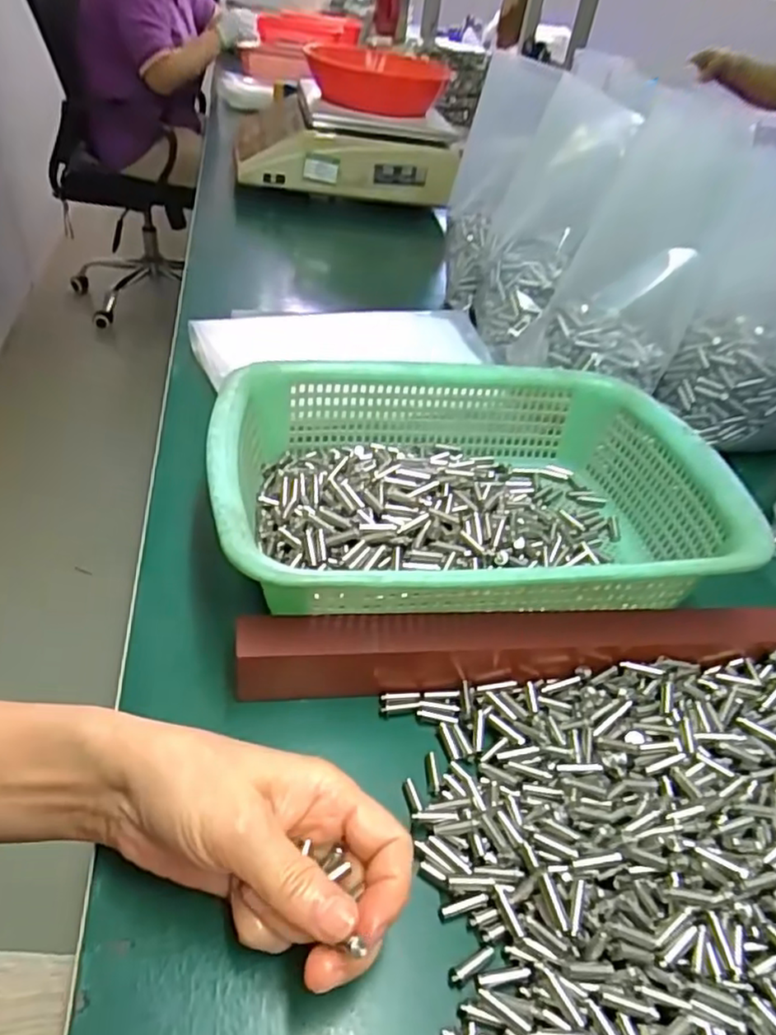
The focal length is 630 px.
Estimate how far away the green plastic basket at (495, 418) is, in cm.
39.9
